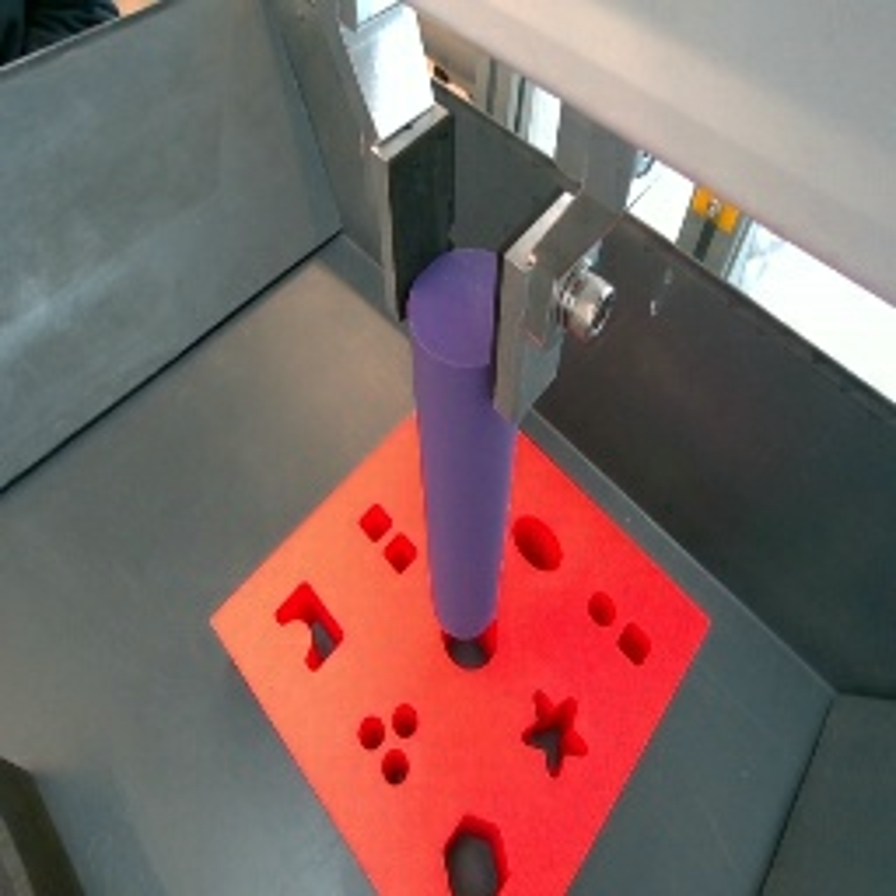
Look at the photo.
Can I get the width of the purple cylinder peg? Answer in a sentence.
That'd be about 1 inch.
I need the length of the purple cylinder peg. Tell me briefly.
Best guess, 5 inches.
